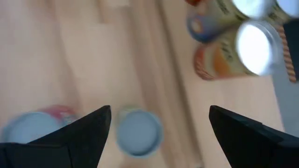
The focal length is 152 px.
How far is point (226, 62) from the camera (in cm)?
18.8
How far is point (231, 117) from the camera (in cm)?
8.4
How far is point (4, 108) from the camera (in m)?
0.229
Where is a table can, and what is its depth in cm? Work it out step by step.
Position in the image: (138, 130)
Edges: (116, 131), (162, 131)
Size in pixels = 162 - 116 = 46 px
True size: about 6.2 cm
Depth = focal length * true size / size in pixels = 152 * 6.2 / 46 = 20.5 cm
